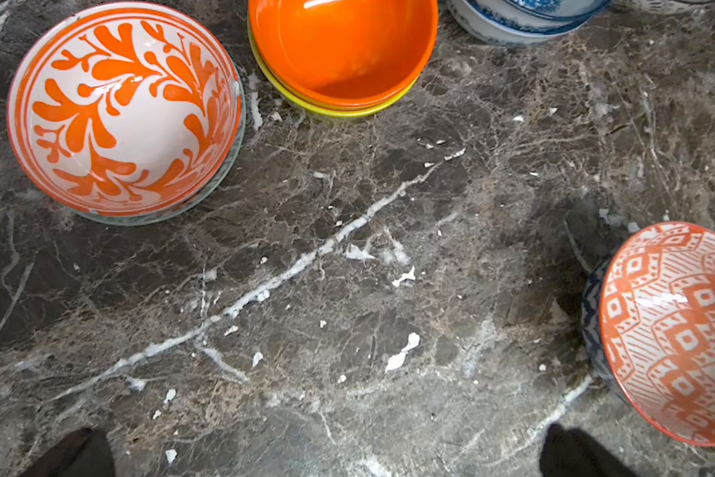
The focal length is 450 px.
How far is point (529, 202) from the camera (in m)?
0.322
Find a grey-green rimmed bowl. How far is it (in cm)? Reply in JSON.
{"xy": [220, 177], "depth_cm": 23.8}
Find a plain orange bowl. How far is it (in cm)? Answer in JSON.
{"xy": [341, 6], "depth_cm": 29.6}
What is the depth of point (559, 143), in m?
0.334
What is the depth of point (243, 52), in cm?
31.9
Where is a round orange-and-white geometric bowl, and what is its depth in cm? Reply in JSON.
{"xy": [690, 333], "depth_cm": 29.6}
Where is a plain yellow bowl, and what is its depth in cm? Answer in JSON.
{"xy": [330, 112], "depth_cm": 26.2}
